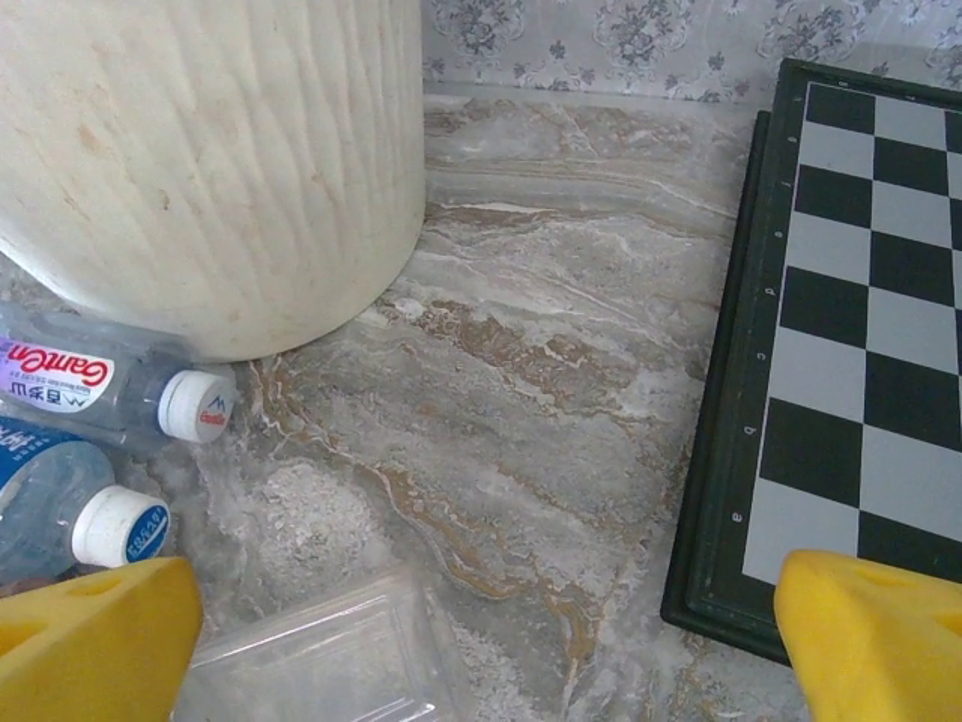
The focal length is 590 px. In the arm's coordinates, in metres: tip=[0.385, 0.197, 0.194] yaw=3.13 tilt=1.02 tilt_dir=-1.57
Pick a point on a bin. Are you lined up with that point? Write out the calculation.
Bin: pixel (212, 151)
Where the gripper would land if lowered straight down: (500, 680)
Error right in the picture ≈ -0.090 m
Error up in the picture ≈ 0.142 m
Picture right, in the arm's axes = (cos(yaw), sin(yaw)) = (cos(3.13), sin(3.13)) = (-1.000, 0.012)
Picture up, in the arm's axes = (-sin(yaw), cos(yaw)) = (-0.012, -1.000)
Move = error right × picture right + error up × picture up = -0.090 × (-1.000, 0.012) + 0.142 × (-0.012, -1.000) = (0.088, -0.143) m
Target = tip + move = (0.385, 0.197) + (0.088, -0.143) = (0.473, 0.054) m
Length of the move = √(0.088² + (-0.143)²) = 0.168 m
Lined up (within 0.02 m)? 0.168 ≥ 0.02, so no
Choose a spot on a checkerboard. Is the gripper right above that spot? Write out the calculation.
Checkerboard: pixel (872, 301)
Where the gripper would land if lowered straight down: (500, 680)
Error right in the picture ≈ 0.185 m
Error up in the picture ≈ 0.155 m
Picture right, in the arm's axes = (cos(yaw), sin(yaw)) = (cos(3.13), sin(3.13)) = (-1.000, 0.012)
Picture up, in the arm's axes = (-sin(yaw), cos(yaw)) = (-0.012, -1.000)
Move = error right × picture right + error up × picture up = 0.185 × (-1.000, 0.012) + 0.155 × (-0.012, -1.000) = (-0.187, -0.153) m
Target = tip + move = (0.385, 0.197) + (-0.187, -0.153) = (0.198, 0.044) m
Length of the move = √((-0.187)² + (-0.153)²) = 0.242 m
Lined up (within 0.02 m)? 0.242 ≥ 0.02, so no
